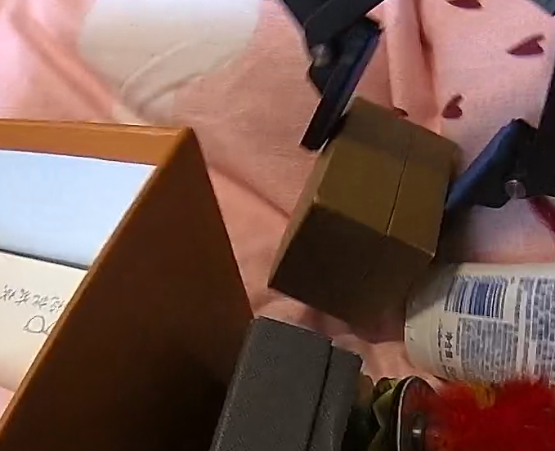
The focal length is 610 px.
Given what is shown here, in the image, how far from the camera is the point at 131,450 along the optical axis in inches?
6.31

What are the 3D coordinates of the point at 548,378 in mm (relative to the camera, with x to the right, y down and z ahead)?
(84, 44, 169)

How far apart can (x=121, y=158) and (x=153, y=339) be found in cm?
5.8

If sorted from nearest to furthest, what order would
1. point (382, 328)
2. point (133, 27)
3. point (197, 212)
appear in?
1. point (197, 212)
2. point (382, 328)
3. point (133, 27)

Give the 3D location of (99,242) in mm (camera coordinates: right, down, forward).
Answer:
(-69, 5, 231)

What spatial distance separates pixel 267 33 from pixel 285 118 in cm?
3.9

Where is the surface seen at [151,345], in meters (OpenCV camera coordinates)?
(-0.035, 0.032, 0.163)

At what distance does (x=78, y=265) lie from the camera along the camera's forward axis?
25.9 centimetres

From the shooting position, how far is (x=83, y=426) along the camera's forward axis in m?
0.138

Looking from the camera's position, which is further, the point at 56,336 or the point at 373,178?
the point at 373,178

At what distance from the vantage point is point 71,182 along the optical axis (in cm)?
20.5

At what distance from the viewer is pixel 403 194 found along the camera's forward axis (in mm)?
199

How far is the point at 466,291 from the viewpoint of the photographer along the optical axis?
0.200 m

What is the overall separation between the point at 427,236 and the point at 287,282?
0.055 m

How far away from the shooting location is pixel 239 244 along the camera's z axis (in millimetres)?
272

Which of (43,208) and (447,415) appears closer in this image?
(447,415)

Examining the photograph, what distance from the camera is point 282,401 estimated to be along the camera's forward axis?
145 millimetres

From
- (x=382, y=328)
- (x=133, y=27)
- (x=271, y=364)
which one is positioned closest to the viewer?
(x=271, y=364)

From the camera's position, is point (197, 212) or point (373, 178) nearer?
point (197, 212)

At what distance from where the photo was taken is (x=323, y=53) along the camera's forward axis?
182 mm

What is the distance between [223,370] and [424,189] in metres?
0.095

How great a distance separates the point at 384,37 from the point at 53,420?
204 millimetres

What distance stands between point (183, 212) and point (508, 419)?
0.376 feet
